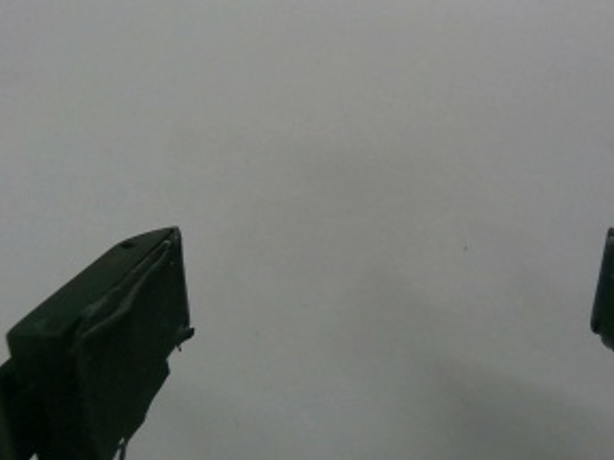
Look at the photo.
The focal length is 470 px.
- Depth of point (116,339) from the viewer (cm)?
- 6.9 centimeters
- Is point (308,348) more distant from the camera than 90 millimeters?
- yes
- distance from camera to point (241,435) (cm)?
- 13.6 centimeters
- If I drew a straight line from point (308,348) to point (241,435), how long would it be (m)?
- 0.031 meters
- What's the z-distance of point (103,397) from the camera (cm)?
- 6.6 centimeters
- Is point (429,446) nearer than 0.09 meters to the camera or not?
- no
